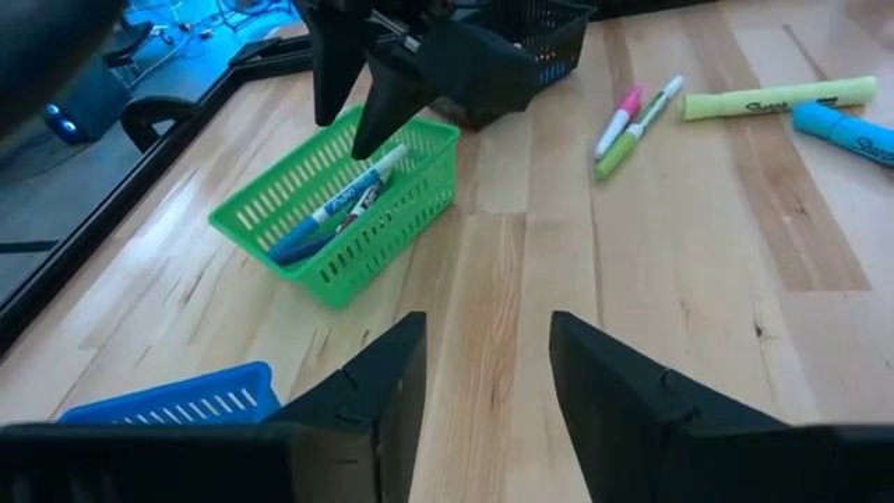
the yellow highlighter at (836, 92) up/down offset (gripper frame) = Up 56 millimetres.
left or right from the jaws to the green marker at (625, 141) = Right.
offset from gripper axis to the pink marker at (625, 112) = Right 124 millimetres, up 41 millimetres.
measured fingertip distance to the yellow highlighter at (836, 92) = 346 millimetres.
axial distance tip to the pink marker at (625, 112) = 269 millimetres.
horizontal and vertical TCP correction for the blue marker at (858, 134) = Right 240 millimetres, up 31 millimetres.
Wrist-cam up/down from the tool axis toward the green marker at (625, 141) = Up.
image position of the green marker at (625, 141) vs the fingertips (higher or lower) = Higher.
